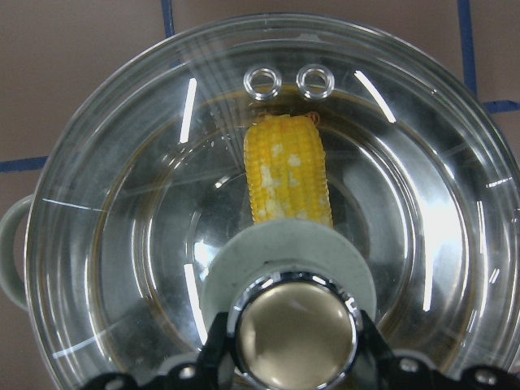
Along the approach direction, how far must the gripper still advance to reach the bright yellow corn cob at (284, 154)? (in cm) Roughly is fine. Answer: 7
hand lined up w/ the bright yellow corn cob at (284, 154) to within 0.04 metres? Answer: no
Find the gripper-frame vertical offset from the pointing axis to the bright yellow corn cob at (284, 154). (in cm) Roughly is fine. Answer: up 7
